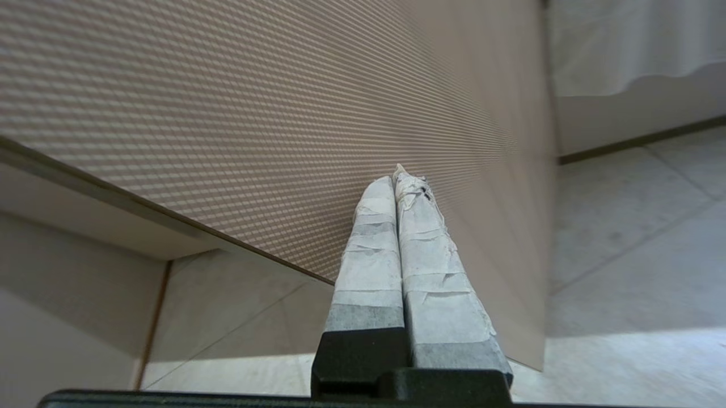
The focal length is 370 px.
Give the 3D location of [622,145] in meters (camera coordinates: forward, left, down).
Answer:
(0.745, -0.533, -0.124)

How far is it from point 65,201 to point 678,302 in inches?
52.46

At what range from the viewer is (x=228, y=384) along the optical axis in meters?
1.002

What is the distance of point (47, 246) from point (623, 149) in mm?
1510

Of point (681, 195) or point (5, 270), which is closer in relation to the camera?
point (681, 195)

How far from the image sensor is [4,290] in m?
0.943

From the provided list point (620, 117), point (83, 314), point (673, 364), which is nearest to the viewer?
point (673, 364)

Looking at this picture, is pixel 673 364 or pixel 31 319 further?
pixel 31 319

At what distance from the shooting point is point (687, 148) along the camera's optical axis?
2.297 feet

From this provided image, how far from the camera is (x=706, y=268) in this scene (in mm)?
612

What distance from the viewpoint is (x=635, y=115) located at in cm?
65.1

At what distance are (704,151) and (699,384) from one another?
42.2 cm

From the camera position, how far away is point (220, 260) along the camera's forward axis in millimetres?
1252

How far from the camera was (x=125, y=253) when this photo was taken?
1.231 metres

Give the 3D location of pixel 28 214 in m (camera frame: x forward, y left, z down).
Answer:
(0.982, 0.920, 0.025)

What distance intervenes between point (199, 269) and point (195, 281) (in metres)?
0.043

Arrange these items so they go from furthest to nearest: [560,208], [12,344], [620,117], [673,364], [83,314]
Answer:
[83,314] > [12,344] > [560,208] > [620,117] > [673,364]

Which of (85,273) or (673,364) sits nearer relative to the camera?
(673,364)

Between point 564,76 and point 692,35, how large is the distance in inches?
6.27

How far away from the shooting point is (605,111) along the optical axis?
63.9cm

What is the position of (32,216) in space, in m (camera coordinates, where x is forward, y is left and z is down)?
(0.989, 0.915, 0.032)

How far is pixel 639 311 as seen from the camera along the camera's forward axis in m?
0.630

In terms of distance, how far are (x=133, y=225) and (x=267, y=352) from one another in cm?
52.7
